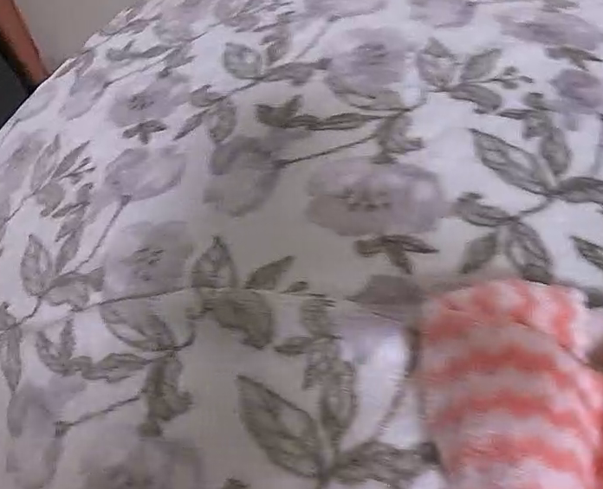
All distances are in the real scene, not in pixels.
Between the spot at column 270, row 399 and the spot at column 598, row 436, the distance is 14 centimetres.
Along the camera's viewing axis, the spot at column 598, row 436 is 16 centimetres out.
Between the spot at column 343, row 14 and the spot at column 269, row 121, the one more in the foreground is the spot at column 269, row 121.
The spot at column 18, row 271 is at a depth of 32 centimetres.
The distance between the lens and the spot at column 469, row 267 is 24 centimetres.
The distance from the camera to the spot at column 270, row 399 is 23 centimetres.
